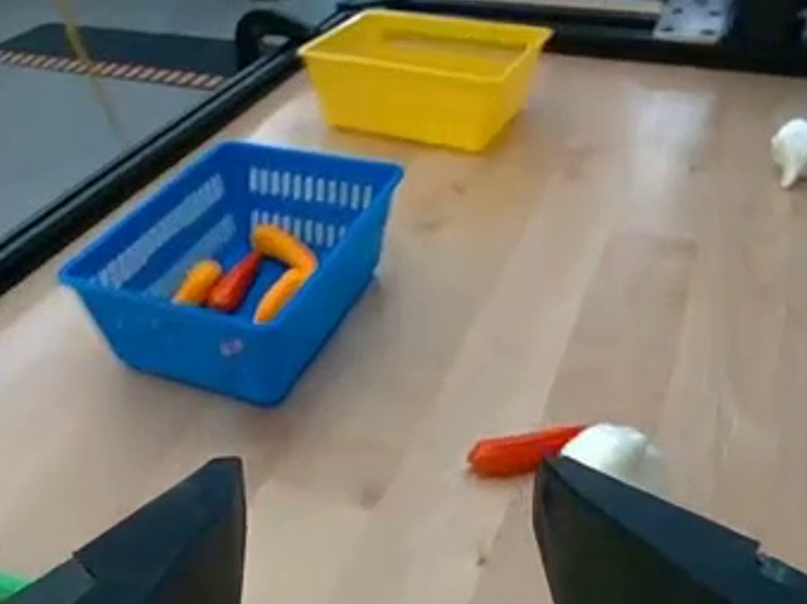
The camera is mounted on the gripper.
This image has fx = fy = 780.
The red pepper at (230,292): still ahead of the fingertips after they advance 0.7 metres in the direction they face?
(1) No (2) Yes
1
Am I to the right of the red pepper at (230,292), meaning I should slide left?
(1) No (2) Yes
2
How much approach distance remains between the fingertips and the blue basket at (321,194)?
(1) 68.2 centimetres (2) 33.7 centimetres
2
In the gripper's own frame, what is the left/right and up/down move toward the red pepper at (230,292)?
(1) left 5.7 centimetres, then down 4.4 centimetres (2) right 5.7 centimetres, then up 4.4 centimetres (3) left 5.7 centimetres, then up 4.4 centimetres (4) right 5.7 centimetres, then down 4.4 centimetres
1
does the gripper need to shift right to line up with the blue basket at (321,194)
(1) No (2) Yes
1
